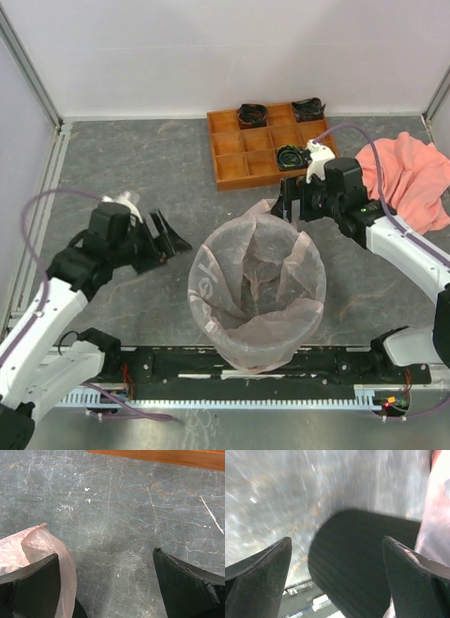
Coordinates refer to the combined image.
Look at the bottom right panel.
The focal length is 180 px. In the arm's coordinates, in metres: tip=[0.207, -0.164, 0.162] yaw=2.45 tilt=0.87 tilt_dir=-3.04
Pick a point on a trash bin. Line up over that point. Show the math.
Trash bin: pixel (355, 564)
Going straight down, the gripper lands at: (269, 507)
Error right in the picture: about 0.069 m
Error up in the picture: about -0.070 m
Picture right, in the arm's axes = (cos(yaw), sin(yaw)) = (cos(2.45), sin(2.45)) = (-0.770, 0.638)
Picture up, in the arm's axes = (-sin(yaw), cos(yaw)) = (-0.638, -0.770)
Move = error right * picture right + error up * picture up = 0.069 * (-0.770, 0.638) + (-0.070) * (-0.638, -0.770) = (-0.008, 0.098) m
Target = tip + move = (0.207, -0.164) + (-0.008, 0.098) = (0.199, -0.066) m
Distance to move = sqrt((-0.008)^2 + 0.098^2) = 0.098 m
Already lined up (within 0.02 m)? 0.098 >= 0.02, so no
